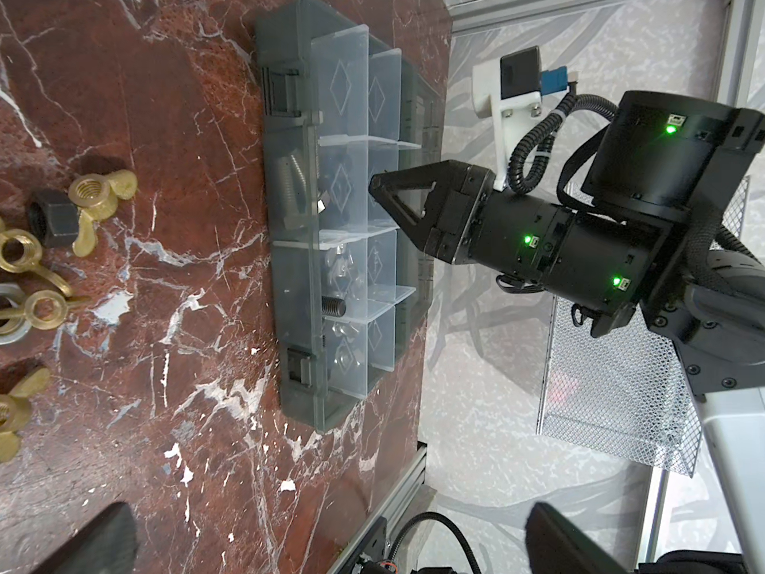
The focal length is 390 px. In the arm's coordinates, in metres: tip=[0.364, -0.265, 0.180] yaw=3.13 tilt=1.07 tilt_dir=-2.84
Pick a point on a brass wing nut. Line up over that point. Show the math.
Brass wing nut: at (5, 410)
Spot straight below the gripper: (31, 391)
Gap right in the image ≈ -0.009 m
Gap up in the image ≈ -0.006 m
Image right, in the arm's axes = (cos(yaw), sin(yaw)) = (cos(3.13), sin(3.13)) = (-1.000, 0.012)
Image up, in the arm's axes = (-sin(yaw), cos(yaw)) = (-0.012, -1.000)
Move = gap right × image right + gap up × image up = -0.009 × (-1.000, 0.012) + (-0.006) × (-0.012, -1.000) = (0.009, 0.006) m
Target = tip + move = (0.364, -0.265) + (0.009, 0.006) = (0.373, -0.259) m
Distance to move = √(0.009² + 0.006²) = 0.011 m
Already lined up (within 0.02 m)? 0.011 < 0.02, so yes
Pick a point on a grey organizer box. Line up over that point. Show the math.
Grey organizer box: at (345, 97)
Spot straight below the gripper: (31, 391)
Gap right in the image ≈ 0.218 m
Gap up in the image ≈ 0.160 m
Image right, in the arm's axes = (cos(yaw), sin(yaw)) = (cos(3.13), sin(3.13)) = (-1.000, 0.012)
Image up, in the arm's axes = (-sin(yaw), cos(yaw)) = (-0.012, -1.000)
Move = gap right × image right + gap up × image up = 0.218 × (-1.000, 0.012) + 0.160 × (-0.012, -1.000) = (-0.220, -0.157) m
Target = tip + move = (0.364, -0.265) + (-0.220, -0.157) = (0.144, -0.422) m
Distance to move = √((-0.220)² + (-0.157)²) = 0.270 m
Already lined up (within 0.02 m)? 0.270 ≥ 0.02, so no
